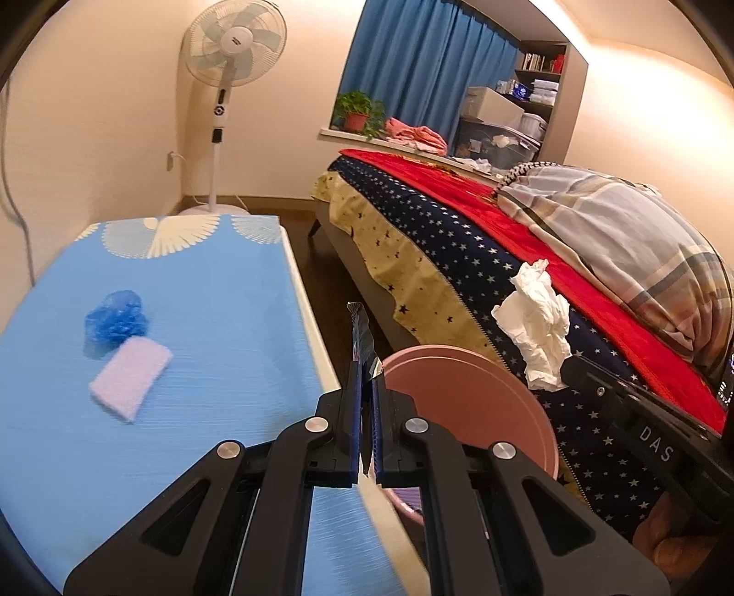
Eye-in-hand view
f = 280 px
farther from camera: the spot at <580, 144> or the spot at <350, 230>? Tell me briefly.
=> The spot at <580, 144> is farther.
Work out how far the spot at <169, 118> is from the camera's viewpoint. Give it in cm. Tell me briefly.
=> It's roughly 75.8 cm from the lens.
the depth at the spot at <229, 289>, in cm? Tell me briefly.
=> It's roughly 34.6 cm from the lens.
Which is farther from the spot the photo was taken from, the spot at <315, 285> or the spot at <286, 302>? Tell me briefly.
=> The spot at <315, 285>, by depth.
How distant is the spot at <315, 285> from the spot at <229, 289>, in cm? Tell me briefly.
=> It's about 70.4 cm.
